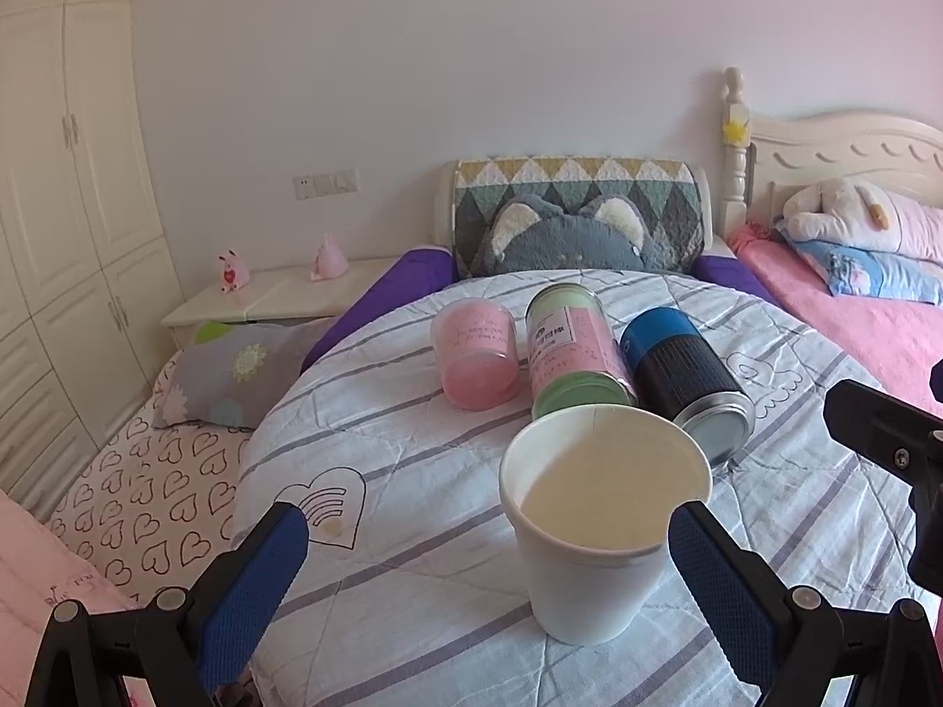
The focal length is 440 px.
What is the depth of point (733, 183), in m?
1.040
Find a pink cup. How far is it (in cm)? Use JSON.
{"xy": [473, 333], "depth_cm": 31.2}
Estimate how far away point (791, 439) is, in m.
0.255
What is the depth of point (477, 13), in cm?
94.8
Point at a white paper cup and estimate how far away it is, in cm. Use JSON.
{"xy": [591, 480], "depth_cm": 17.7}
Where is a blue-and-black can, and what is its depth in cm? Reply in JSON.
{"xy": [682, 381], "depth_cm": 24.2}
